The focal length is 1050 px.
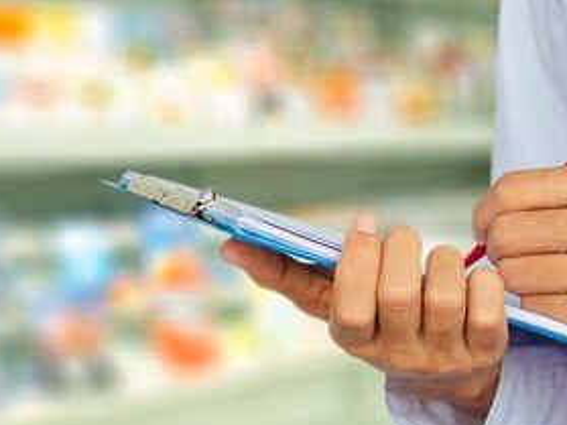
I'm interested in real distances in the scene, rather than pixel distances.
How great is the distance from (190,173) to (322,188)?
981mm

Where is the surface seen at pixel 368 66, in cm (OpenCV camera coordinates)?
(38, -65, 470)

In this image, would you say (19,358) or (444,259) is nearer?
(444,259)

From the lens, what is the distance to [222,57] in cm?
399

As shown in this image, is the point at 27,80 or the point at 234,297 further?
the point at 234,297

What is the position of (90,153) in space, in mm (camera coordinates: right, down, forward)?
(-652, -199, 3500)

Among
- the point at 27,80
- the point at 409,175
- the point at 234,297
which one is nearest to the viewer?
the point at 27,80

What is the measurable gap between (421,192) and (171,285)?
7.13ft

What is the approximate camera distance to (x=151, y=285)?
3.76 m

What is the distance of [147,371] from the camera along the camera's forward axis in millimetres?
3605

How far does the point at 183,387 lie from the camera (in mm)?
3643

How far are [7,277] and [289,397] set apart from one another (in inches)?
50.8

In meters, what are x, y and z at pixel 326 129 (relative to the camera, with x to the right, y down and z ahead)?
(0.18, -0.35, 4.38)

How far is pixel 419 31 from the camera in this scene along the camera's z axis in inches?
203

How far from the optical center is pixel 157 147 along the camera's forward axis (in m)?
3.70

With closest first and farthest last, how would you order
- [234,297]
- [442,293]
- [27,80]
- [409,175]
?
[442,293], [27,80], [234,297], [409,175]

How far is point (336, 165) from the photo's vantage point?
5.13 meters

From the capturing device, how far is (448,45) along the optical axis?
5231 mm

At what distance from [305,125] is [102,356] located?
1.35 meters

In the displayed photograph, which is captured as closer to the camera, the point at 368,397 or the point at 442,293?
the point at 442,293

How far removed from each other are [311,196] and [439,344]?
4.20 metres

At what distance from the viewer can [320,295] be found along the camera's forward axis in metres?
0.91

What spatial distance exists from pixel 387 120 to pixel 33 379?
2.08 metres
